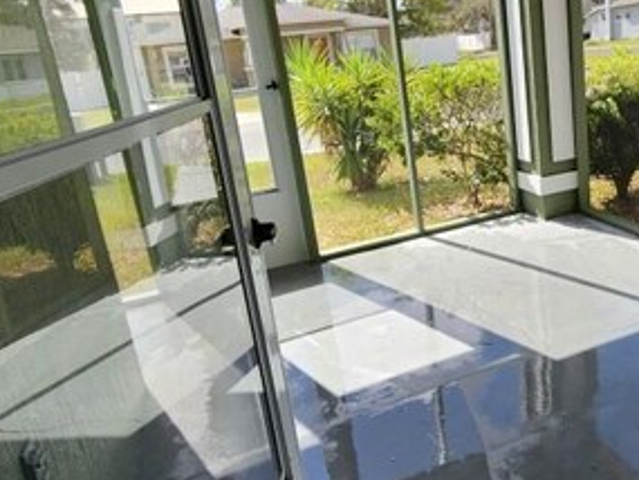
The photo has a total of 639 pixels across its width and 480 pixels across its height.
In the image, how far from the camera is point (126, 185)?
104 centimetres

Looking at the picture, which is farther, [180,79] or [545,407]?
[545,407]

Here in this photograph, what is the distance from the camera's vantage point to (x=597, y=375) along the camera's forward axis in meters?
2.50

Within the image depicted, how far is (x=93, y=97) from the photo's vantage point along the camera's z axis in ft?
3.12

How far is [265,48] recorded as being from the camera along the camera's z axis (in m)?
4.20

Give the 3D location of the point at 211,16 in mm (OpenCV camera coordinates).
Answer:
(-195, -445, 1251)

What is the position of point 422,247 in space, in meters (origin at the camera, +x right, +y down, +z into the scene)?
(0.81, 0.05, 4.52)

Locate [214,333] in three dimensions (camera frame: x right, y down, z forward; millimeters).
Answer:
(-186, 177, 1290)

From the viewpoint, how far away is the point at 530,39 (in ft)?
13.5

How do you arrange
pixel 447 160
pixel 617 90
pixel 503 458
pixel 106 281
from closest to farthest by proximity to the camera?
pixel 106 281
pixel 503 458
pixel 617 90
pixel 447 160

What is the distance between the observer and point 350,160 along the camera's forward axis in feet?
15.4

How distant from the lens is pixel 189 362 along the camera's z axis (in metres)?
1.27

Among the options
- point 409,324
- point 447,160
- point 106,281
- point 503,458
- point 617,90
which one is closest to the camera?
point 106,281

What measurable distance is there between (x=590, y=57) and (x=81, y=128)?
4.15m

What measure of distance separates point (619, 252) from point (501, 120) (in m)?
1.53

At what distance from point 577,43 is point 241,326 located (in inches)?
152

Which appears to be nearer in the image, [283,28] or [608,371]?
[608,371]

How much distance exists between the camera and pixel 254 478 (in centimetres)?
131

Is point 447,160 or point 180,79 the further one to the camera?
point 447,160

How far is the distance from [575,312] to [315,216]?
7.00 ft

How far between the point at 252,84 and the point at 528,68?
6.54 ft

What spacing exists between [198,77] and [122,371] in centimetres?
53

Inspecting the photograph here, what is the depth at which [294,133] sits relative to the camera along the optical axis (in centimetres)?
440
